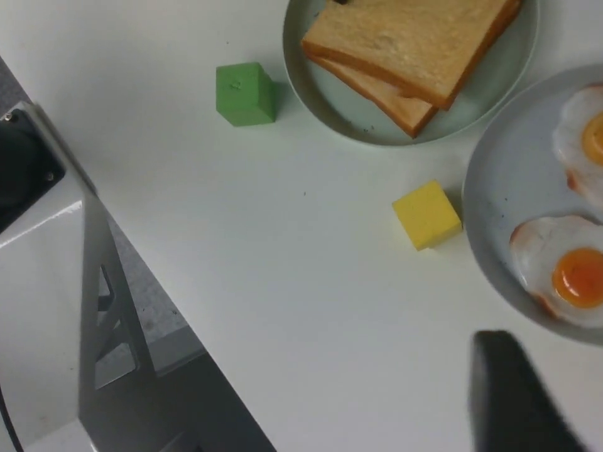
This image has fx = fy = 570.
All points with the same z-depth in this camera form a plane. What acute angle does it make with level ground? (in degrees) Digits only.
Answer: 20
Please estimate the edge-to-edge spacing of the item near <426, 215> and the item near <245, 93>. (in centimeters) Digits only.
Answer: 12.5
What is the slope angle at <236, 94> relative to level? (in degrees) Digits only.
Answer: 3
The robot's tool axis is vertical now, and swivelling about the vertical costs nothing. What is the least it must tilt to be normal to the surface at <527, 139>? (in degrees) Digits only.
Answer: 6
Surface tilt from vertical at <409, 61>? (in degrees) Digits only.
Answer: 79
